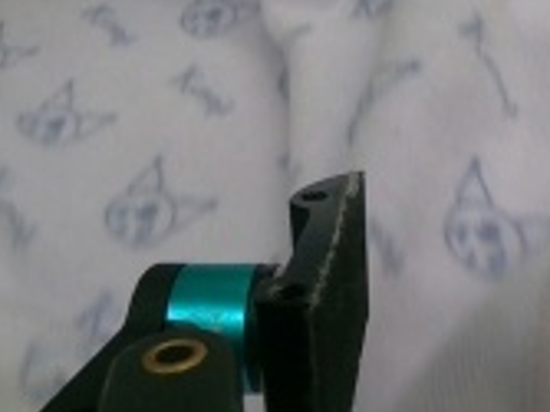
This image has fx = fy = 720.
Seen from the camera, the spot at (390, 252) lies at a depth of 158 mm.
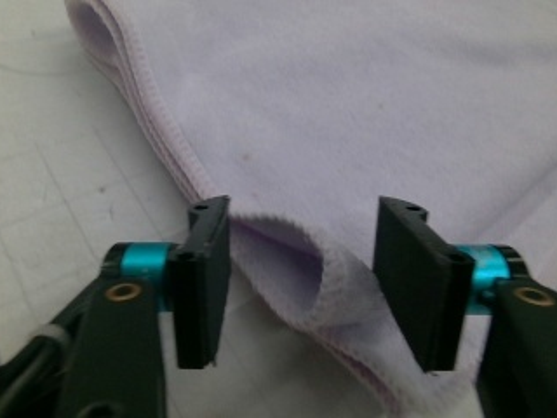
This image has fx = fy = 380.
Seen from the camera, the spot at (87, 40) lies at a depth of 140 mm.
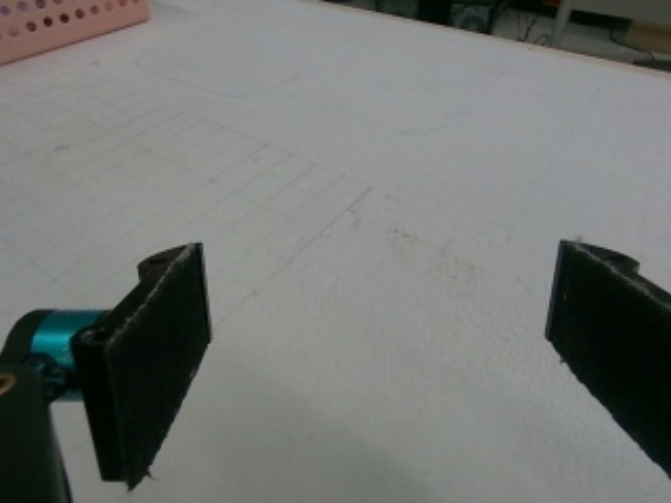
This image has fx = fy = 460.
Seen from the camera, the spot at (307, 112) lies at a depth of 320 mm.
